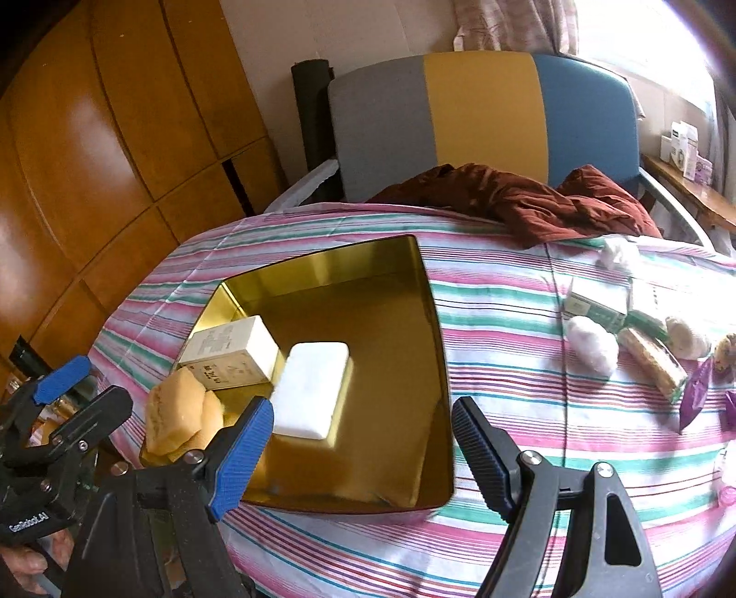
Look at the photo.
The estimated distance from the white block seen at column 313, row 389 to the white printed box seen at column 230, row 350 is 92 mm.
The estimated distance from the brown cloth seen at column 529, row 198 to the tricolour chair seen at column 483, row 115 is 590 mm.
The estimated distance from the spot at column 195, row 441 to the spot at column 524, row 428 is 272 mm.
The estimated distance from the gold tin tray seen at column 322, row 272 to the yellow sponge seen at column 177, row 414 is 242 mm.
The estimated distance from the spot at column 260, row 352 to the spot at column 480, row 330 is 219 mm.
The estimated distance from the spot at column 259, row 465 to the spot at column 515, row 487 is 222 mm.
